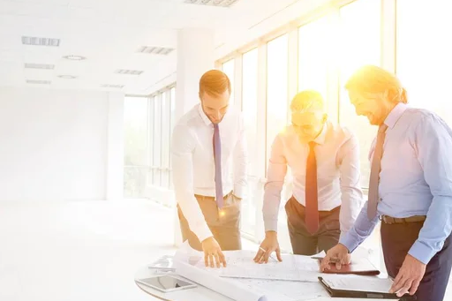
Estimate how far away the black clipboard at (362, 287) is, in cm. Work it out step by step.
Opposite edges: (318, 281), (392, 283)
Real size ~ 25.5 cm
Size in the image = sqrt((392 - 318)**2 + (283 - 281)**2) = 74 px
Focal length ~ 490 px
Distance from the camera = focal length * real size / size in the image = 490 * 25.5 / 74 = 168.9 cm
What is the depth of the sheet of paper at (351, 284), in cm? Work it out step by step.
Opposite edges: (319, 277), (393, 282)
Real size ~ 27.4 cm
Size in the image = sqrt((393 - 319)**2 + (282 - 277)**2) = 74 px
Distance from the camera = focal length * real size / size in the image = 490 * 27.4 / 74 = 181.4 cm
